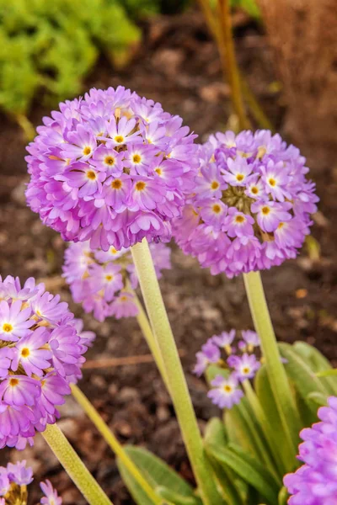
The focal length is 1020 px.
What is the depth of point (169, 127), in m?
0.414
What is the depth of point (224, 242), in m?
0.432
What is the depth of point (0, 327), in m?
0.387
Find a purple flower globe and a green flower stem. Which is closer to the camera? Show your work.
Purple flower globe: at (110, 168), depth ≈ 39.1 cm
Green flower stem: at (272, 359), depth ≈ 49.5 cm
Comparison: 39.1 < 49.5
Closer to the camera: purple flower globe
